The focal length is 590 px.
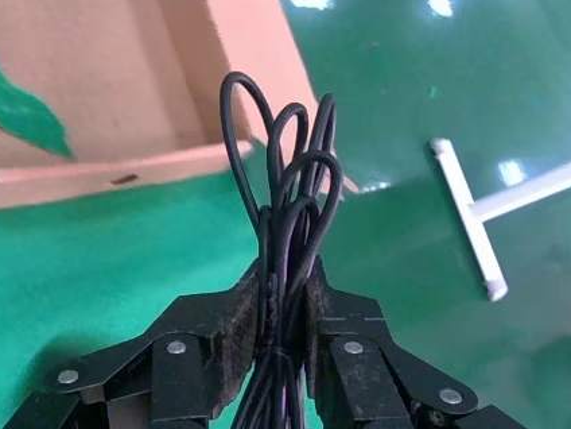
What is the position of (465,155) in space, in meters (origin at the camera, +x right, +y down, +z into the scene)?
(0.172, -0.055, 0.588)

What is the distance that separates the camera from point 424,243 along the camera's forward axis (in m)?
0.52

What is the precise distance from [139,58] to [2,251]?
0.18m

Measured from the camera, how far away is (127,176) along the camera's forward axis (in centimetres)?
35.5

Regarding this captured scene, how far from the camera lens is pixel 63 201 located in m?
0.37

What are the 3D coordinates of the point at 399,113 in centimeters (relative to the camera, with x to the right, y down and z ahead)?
(10.3, -9.1, 55.8)

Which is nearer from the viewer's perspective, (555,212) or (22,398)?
(22,398)

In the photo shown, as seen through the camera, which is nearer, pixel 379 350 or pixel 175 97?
pixel 379 350

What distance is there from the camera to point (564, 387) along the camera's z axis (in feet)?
1.83

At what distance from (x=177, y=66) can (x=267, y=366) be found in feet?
1.15

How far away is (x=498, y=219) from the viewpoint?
58.4 centimetres

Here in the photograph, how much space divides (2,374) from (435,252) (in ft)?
1.19

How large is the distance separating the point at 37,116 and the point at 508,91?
49.7 cm

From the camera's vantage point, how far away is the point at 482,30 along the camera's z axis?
2.208 feet

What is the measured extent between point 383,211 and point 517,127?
0.766ft

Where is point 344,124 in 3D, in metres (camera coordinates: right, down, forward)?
(0.049, -0.076, 0.516)

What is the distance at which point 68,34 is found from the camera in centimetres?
40.7

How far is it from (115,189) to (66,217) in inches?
1.43

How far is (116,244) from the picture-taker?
0.38 m

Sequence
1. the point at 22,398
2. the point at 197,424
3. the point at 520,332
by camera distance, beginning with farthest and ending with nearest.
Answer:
the point at 520,332
the point at 22,398
the point at 197,424

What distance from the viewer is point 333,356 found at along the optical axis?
10.6 centimetres

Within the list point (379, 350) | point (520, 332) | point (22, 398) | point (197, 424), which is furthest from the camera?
point (520, 332)

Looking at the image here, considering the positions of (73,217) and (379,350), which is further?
(73,217)
